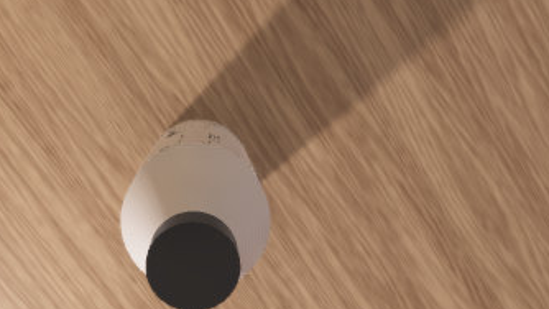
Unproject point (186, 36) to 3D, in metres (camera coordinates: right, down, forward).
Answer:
(-0.050, -0.066, 0.320)

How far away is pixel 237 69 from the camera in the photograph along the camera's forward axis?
0.327 meters

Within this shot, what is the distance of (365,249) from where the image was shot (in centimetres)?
35.4

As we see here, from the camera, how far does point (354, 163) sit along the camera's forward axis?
0.344 metres

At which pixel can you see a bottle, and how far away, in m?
(196, 240), 0.170 m

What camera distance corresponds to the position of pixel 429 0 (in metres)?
0.334

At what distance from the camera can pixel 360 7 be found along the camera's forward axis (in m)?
0.330

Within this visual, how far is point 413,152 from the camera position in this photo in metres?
0.347

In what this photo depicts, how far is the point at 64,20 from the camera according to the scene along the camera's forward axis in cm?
31.0

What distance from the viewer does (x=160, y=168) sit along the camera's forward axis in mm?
210
